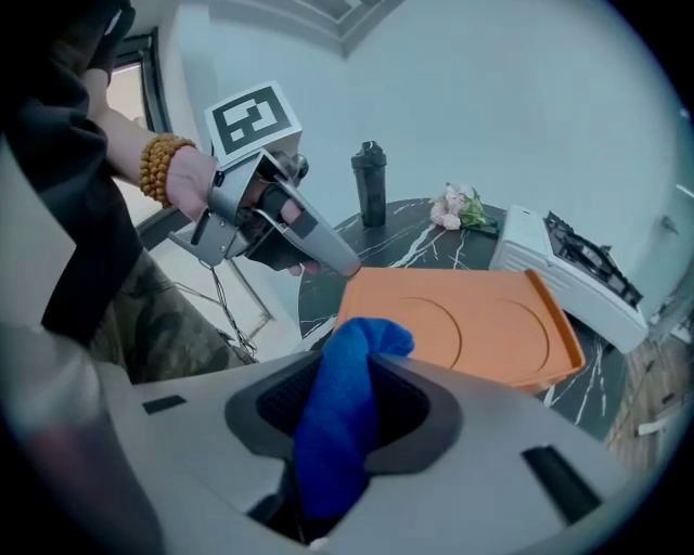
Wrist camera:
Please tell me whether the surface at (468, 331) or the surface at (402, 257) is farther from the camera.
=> surface at (402, 257)
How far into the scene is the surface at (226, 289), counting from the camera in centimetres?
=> 76.7
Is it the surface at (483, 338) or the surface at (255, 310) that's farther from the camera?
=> surface at (255, 310)
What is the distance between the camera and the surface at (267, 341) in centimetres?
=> 92.5
